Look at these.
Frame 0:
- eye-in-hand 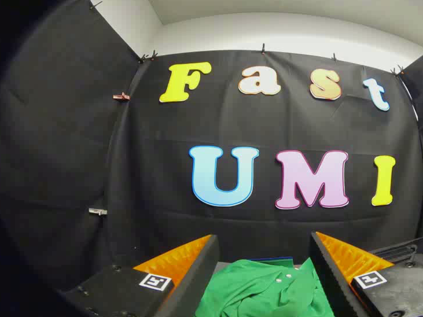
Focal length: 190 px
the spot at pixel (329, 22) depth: 0.986 meters
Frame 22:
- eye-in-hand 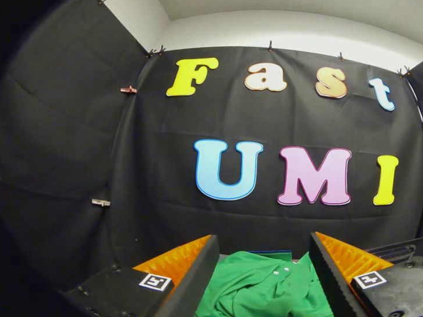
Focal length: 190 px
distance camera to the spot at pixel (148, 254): 0.938 meters
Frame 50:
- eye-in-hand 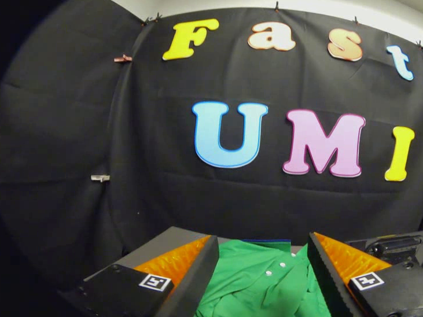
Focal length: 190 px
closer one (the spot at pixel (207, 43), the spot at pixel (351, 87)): The spot at pixel (351, 87)
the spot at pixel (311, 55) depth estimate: 0.701 meters
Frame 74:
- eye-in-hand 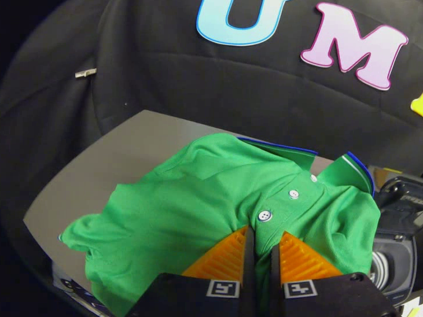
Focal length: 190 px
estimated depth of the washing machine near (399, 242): 0.289 meters
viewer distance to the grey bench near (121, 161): 0.259 meters
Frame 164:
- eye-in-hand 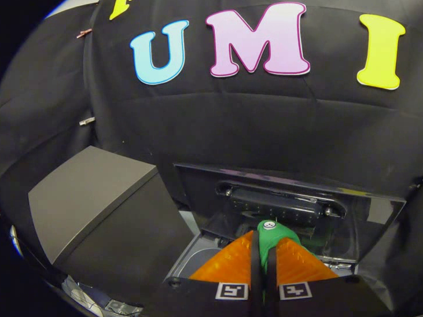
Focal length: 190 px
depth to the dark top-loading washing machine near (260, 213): 0.287 meters
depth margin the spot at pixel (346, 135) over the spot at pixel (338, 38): 0.185 meters
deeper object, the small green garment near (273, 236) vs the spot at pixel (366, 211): The spot at pixel (366, 211)
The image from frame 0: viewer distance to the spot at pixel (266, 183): 0.868 meters
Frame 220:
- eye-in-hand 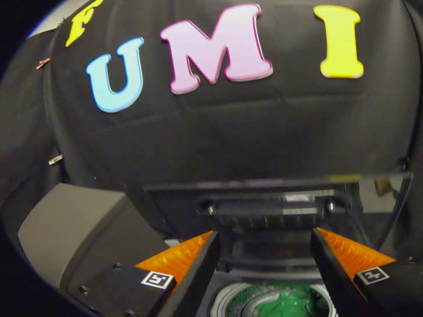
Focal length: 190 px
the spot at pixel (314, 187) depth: 0.191 meters
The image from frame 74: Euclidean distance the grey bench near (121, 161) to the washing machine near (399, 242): 0.764 meters
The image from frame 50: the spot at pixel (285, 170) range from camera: 0.786 meters
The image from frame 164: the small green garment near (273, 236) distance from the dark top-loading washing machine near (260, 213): 0.168 meters
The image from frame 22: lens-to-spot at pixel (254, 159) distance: 0.906 meters
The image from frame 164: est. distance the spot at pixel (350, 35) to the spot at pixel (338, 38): 0.048 meters
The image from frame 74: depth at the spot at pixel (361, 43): 0.373 meters
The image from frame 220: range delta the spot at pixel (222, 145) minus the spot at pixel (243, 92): 0.132 meters
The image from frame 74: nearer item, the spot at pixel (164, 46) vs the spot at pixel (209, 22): The spot at pixel (209, 22)
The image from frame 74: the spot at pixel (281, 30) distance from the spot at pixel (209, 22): 0.272 meters
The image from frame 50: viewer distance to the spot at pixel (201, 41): 0.848 meters
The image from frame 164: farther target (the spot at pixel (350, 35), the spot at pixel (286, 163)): The spot at pixel (286, 163)
